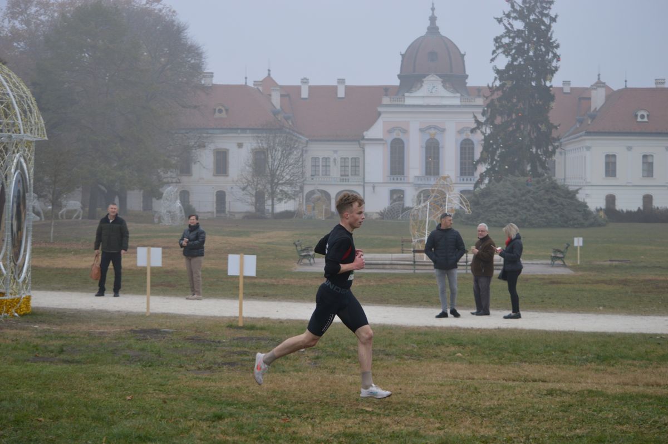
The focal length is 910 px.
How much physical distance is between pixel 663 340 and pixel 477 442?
23.7 feet

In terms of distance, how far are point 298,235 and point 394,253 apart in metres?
14.4

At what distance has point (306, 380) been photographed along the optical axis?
8695mm

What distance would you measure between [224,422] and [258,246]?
30.3 m

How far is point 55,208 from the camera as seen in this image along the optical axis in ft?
205

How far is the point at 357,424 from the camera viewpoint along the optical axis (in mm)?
6793

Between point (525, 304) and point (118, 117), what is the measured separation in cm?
4155

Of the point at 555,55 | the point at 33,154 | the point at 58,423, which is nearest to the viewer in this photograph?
the point at 58,423

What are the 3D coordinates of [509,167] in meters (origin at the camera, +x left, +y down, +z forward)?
(-12.39, -3.83, 64.06)

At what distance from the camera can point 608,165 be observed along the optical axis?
79688 millimetres

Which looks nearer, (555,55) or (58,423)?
(58,423)

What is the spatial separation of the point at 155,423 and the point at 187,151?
2425 inches

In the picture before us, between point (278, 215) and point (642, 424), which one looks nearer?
point (642, 424)

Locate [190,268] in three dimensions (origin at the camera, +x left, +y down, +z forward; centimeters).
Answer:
(282, 91, 1778)

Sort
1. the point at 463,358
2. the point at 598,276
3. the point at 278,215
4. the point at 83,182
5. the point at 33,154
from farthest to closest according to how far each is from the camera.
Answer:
the point at 278,215
the point at 83,182
the point at 598,276
the point at 33,154
the point at 463,358

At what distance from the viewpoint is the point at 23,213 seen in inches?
575

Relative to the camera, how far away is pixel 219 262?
2995 cm

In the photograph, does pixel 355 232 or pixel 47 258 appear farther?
pixel 355 232

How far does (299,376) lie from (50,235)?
30.6 m

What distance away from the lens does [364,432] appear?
6.54m

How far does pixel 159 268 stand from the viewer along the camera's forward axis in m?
27.0

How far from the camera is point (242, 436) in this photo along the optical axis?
21.1 ft

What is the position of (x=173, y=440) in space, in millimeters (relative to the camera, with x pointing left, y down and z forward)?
(1108, 1513, 6285)
